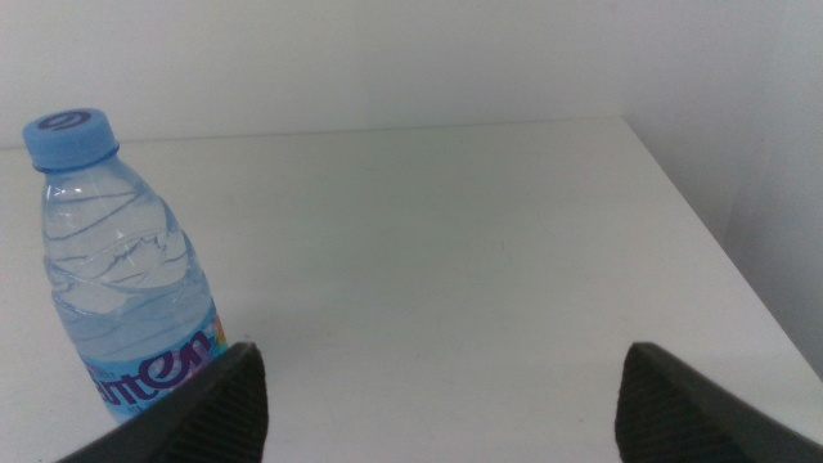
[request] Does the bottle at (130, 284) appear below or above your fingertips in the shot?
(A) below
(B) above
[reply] B
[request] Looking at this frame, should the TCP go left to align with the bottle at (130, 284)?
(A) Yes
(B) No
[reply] A
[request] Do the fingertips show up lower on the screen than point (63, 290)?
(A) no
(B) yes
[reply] B
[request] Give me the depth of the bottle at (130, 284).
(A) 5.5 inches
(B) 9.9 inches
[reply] B
